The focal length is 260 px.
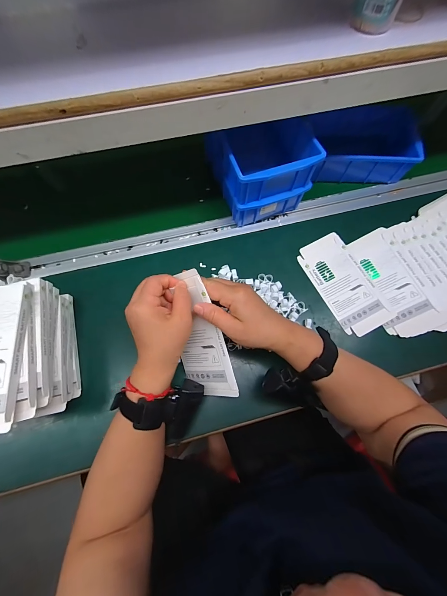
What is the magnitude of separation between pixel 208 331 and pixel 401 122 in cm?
53.3

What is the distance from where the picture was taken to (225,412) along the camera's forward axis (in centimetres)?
37.3

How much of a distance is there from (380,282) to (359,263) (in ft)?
0.144

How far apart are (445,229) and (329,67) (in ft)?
1.081

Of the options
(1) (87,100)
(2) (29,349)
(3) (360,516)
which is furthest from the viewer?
(2) (29,349)

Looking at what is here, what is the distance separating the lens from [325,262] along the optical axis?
0.439 m

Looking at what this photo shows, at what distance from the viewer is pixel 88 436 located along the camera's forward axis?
35.7 cm

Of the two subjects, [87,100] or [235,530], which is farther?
[235,530]

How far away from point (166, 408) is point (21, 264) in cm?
34.3

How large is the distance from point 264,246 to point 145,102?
10.50 inches

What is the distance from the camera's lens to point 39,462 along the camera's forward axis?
338mm

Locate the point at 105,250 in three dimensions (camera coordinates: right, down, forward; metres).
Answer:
(-0.207, -0.084, 0.452)

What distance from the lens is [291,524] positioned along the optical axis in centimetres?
25.9

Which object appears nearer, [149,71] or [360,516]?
[360,516]

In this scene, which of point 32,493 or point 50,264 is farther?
point 32,493

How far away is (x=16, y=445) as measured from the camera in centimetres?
34.8

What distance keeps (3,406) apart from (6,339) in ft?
0.222

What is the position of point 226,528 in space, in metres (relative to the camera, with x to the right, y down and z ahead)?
(0.003, 0.266, 0.296)

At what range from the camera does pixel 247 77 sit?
0.263 meters

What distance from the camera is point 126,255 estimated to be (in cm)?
44.4

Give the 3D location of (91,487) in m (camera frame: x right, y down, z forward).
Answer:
(-0.152, 0.218, 0.296)

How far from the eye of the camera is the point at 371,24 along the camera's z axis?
10.85 inches

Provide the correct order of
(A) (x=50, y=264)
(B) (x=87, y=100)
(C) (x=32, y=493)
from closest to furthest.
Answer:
(B) (x=87, y=100) → (A) (x=50, y=264) → (C) (x=32, y=493)
